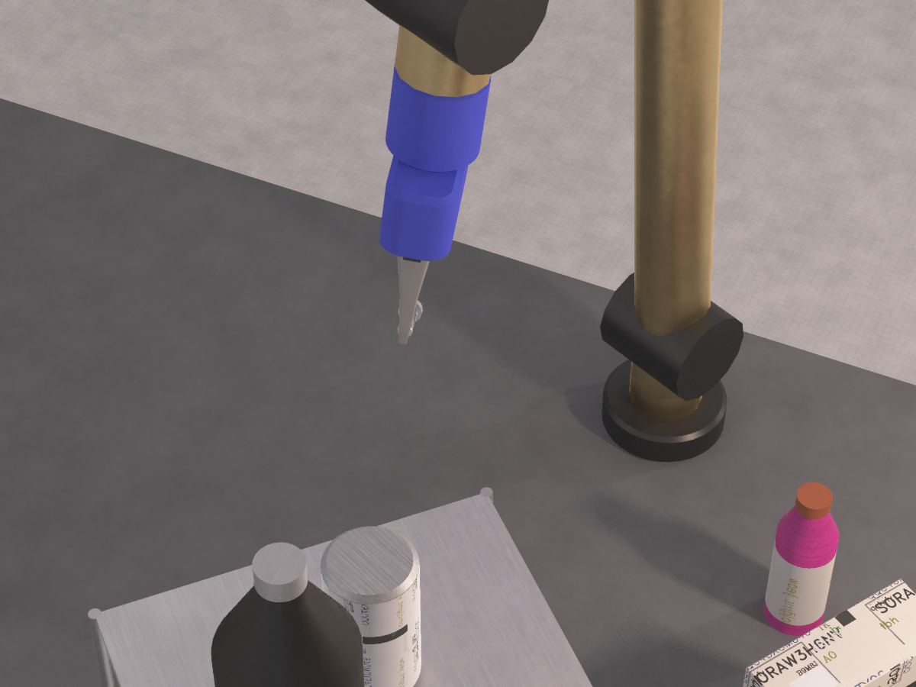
the spot at pixel (574, 80) z distance from camera (m): 3.79
camera-to-bottle @ (802, 562) distance (m): 1.86
the spot at pixel (877, 473) distance from lens (m): 2.07
shallower of the spot at pixel (114, 172) and the can @ (378, 600): can @ (378, 600)
depth at the spot at pixel (770, 598) (m): 1.92
distance from the spot at pixel (770, 598) to the spot at pixel (20, 169) (m): 0.96
